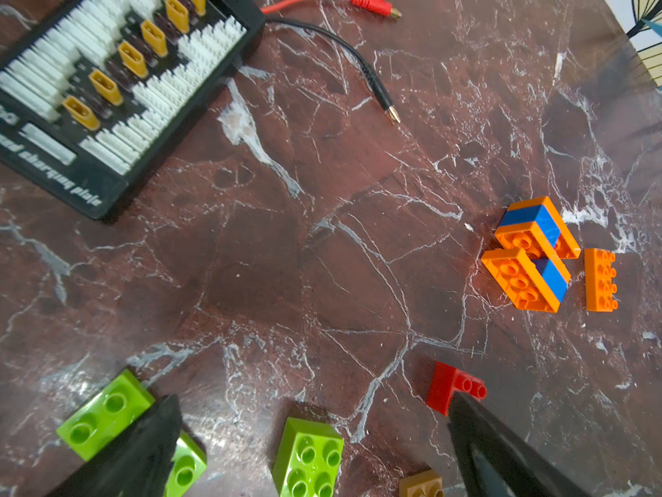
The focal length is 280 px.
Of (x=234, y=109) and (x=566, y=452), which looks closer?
(x=234, y=109)

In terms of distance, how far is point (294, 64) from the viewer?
188 millimetres

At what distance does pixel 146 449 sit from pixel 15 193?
5.15 inches

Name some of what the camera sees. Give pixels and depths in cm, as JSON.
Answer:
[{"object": "long lime brick", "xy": [106, 413], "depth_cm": 12.0}, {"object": "lime square brick", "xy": [309, 456], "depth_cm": 15.3}, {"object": "black charging board", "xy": [89, 98], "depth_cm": 12.1}]

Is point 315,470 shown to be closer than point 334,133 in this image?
Yes

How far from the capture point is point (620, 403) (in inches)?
13.39

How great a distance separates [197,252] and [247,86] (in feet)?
0.336

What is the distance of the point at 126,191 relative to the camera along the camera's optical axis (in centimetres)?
12.7

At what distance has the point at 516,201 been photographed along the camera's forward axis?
284mm

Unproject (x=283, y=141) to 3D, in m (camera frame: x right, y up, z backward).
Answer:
(-0.032, 0.066, -0.181)

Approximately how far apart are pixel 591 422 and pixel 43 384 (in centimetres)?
46.5

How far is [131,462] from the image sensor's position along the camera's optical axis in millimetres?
67

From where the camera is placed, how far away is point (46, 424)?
0.119 metres

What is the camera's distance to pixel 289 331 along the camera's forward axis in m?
0.174

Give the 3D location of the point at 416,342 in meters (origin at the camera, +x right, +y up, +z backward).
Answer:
(0.065, -0.067, -0.218)

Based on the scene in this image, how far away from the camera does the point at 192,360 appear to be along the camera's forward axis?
148 mm

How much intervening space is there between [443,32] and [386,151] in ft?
0.428

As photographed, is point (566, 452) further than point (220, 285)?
Yes
